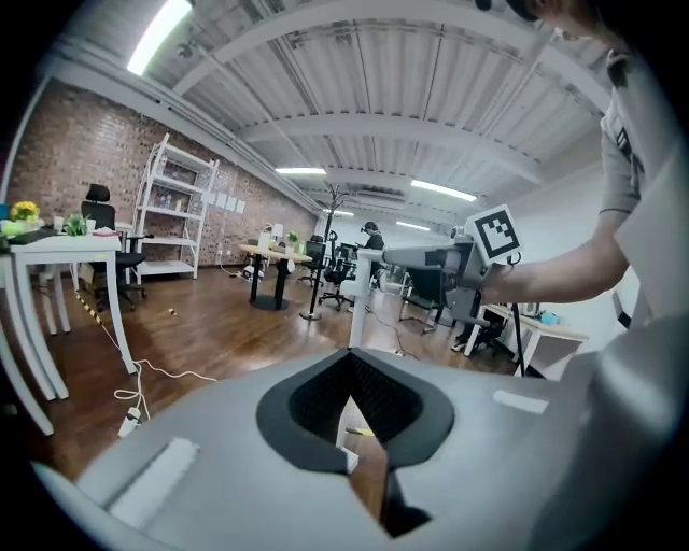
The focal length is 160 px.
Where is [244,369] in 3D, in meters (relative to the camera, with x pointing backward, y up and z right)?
(-0.933, -0.698, -0.713)

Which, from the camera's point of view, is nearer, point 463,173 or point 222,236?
point 463,173

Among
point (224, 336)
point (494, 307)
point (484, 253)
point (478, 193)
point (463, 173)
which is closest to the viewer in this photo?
point (484, 253)

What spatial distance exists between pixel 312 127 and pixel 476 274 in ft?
9.743

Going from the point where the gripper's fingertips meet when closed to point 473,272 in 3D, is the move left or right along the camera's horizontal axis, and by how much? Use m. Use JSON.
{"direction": "right", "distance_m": 0.161}

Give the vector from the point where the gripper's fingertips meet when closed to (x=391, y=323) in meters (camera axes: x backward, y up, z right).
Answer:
(-2.392, -0.796, 0.720)

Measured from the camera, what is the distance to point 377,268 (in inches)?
103.87

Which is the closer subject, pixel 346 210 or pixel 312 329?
pixel 312 329

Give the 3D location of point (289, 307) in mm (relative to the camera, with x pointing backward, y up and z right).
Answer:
(-2238, -525, -823)

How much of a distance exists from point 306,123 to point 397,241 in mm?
4172

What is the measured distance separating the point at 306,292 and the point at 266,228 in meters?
1.526

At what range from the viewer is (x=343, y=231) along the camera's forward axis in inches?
213.79

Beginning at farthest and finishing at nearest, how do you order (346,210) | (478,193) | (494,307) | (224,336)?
(346,210), (478,193), (494,307), (224,336)

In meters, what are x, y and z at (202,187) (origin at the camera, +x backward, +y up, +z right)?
(-2.265, 1.567, -2.693)

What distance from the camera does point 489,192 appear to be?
2744mm

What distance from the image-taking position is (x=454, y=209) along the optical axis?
4.267 metres

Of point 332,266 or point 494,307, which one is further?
point 332,266

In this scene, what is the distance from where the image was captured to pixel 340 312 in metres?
2.523

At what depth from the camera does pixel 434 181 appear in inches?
128.20

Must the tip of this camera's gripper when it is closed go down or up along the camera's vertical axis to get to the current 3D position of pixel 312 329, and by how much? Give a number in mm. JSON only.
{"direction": "down", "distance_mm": 624}

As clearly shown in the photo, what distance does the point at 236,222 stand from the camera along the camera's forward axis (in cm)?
340.7

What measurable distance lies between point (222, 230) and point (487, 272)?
4262mm

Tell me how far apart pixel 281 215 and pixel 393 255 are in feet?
18.456

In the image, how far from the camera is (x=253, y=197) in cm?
369.5

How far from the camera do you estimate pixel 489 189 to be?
2670mm

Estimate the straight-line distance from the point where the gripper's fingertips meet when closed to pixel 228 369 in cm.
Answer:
128.2

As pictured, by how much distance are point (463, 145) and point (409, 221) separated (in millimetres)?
3426
